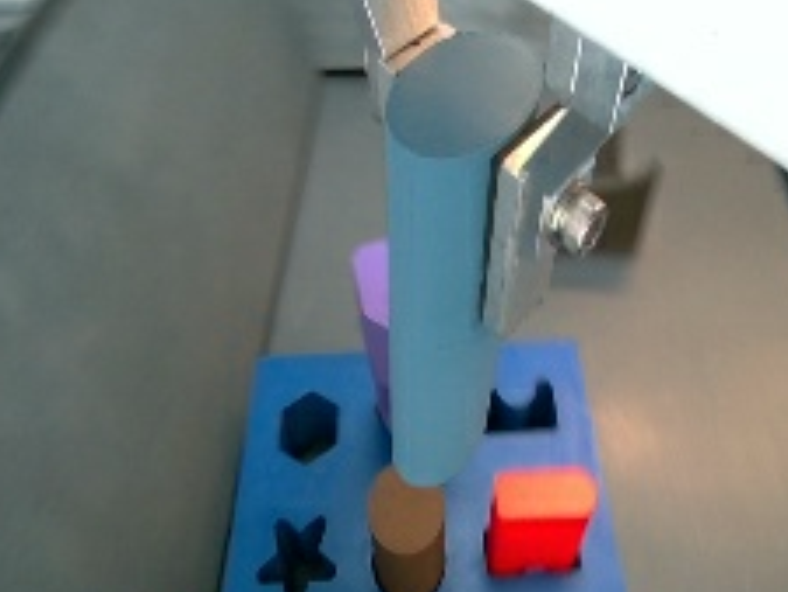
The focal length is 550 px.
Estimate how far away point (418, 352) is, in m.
0.152
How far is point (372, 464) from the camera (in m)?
0.352
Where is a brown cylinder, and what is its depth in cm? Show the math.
Position in the image: (404, 520)
Edge pixels: (372, 535), (443, 535)
Size in the image = 443 - 372 = 71 px
Real size ~ 3.5 cm
Depth = focal length * real size / size in the image = 550 * 3.5 / 71 = 27.1 cm
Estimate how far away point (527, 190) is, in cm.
10.8
